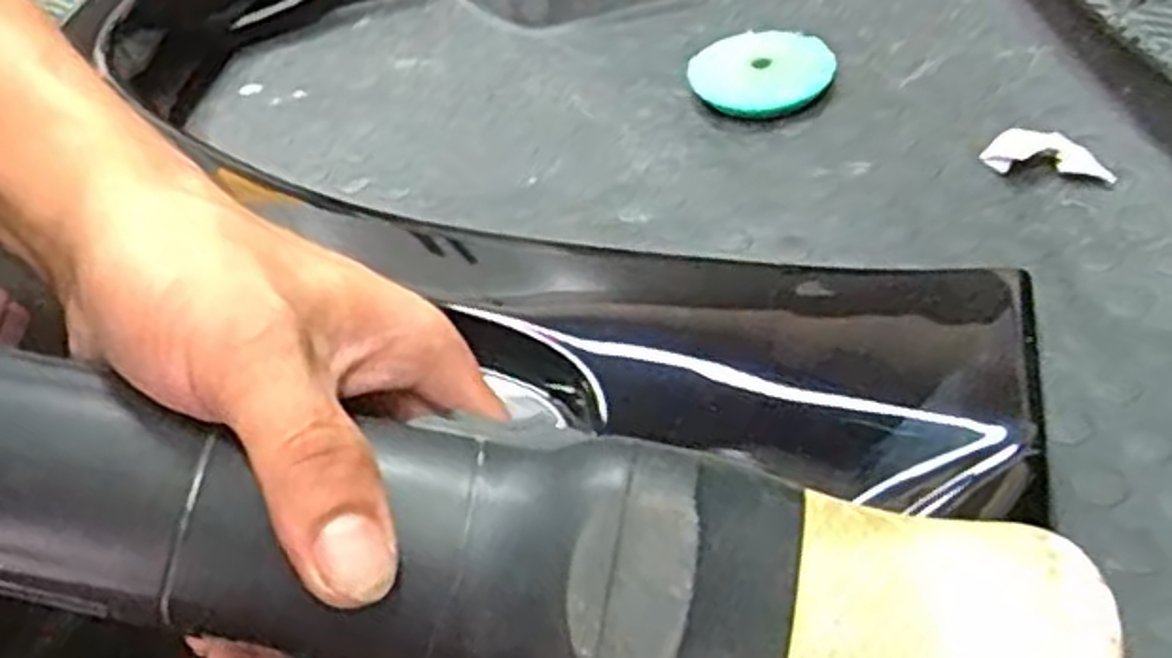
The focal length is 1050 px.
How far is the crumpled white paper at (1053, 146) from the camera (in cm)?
61.6
